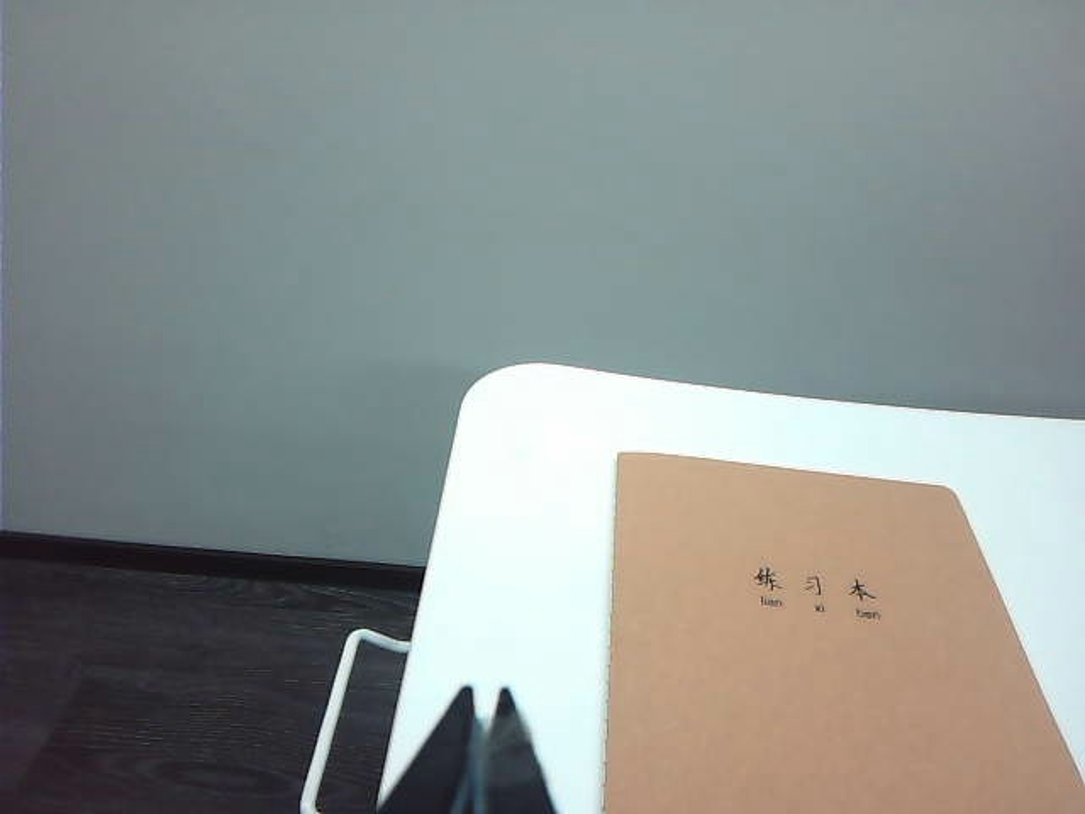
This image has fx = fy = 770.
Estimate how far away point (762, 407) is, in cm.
46.4
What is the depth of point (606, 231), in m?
0.787
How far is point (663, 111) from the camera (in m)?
0.705
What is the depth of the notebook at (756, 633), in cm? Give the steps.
True span ≈ 17.9 cm
Opposite edges: (612, 633), (1014, 633)
Span in pixels = 1014 - 612 = 402 px
Distance from the camera = focal length · true span / span in pixels = 770 · 17.9 / 402 = 34.3 cm
